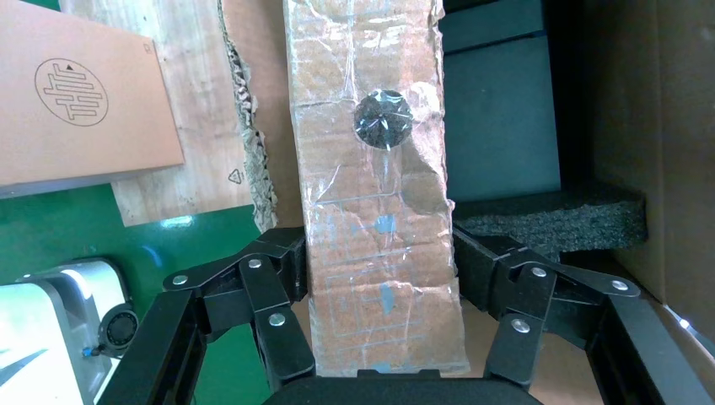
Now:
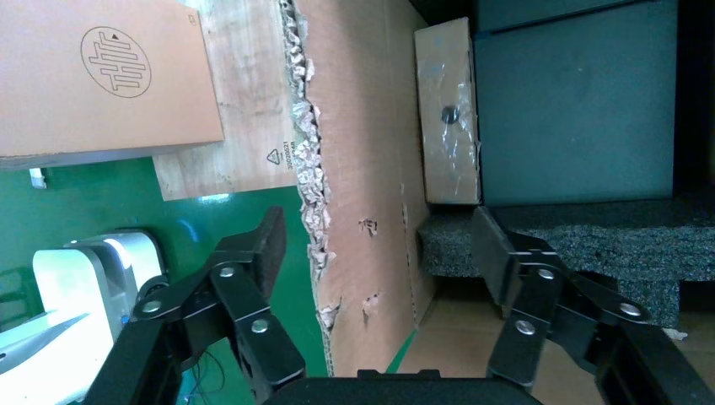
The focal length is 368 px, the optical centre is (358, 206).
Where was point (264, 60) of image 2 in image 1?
[221, 85]
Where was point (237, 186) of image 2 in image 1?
[200, 208]
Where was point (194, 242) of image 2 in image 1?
[157, 267]
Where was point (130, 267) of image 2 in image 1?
[91, 297]
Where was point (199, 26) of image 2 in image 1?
[155, 54]
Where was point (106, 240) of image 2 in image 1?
[64, 271]
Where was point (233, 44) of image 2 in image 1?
[190, 70]
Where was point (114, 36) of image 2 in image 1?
[68, 67]
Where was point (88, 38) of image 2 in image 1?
[42, 70]
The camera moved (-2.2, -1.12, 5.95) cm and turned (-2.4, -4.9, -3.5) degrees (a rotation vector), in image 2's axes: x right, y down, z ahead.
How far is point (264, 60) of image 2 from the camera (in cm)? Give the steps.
Match in image 1: (221, 85)
Lens distortion: small
Without the rotation = (221, 85) rotated by (2.4, 4.9, 3.5) degrees = (262, 64)
Shift in y = 64 - 60 = 4 px, too small to triangulate
Depth: about 101.6 cm
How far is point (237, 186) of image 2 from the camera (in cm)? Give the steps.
Match in image 1: (200, 208)
Lens distortion: small
Without the rotation = (200, 208) rotated by (2.4, 4.9, 3.5) degrees = (236, 184)
Shift in y = 184 - 186 = -2 px, too small to triangulate
Depth: about 121.7 cm
